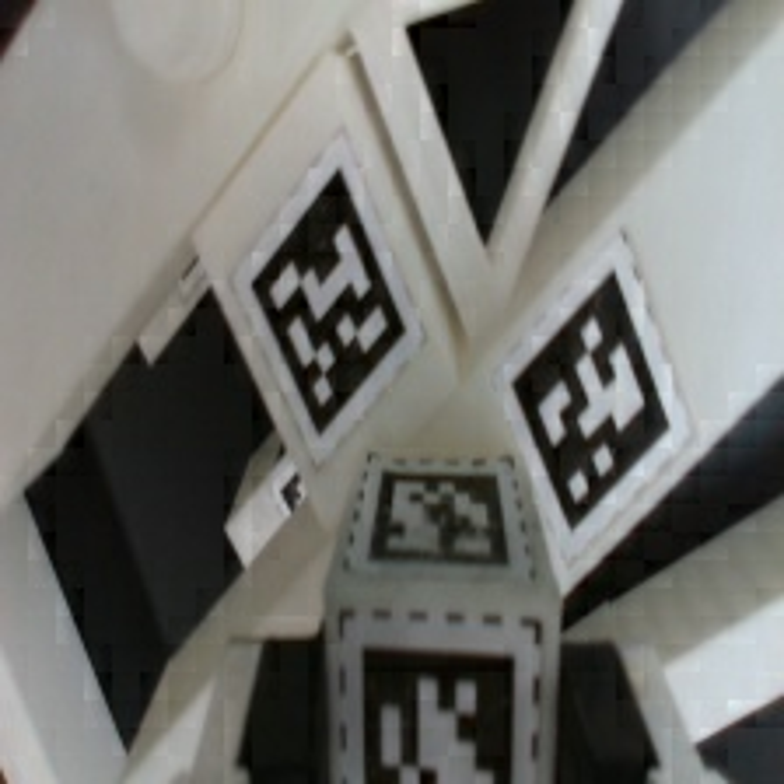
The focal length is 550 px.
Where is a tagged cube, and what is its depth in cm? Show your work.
Pixel: (442, 600)
Edge pixels: (327, 619), (558, 619)
Apparent span = 558 − 327 = 231 px
Actual span ≈ 2.8 cm
Depth = focal length × actual span / apparent span = 550 × 2.8 / 231 = 6.7 cm
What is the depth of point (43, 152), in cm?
9.6
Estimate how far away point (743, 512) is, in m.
0.199
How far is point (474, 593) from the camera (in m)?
0.067
